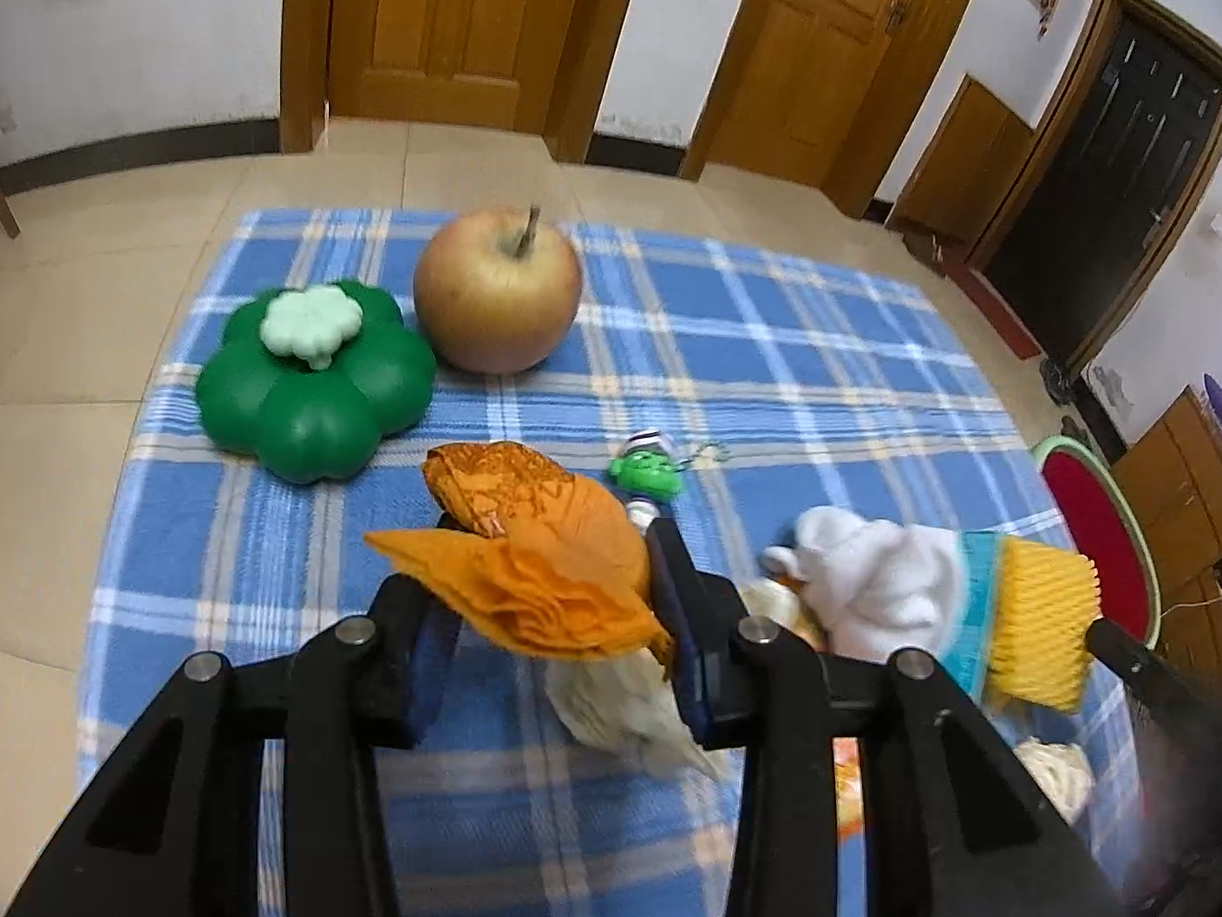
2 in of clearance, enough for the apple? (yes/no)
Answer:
No
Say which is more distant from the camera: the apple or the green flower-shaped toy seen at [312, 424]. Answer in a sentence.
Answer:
It's the apple.
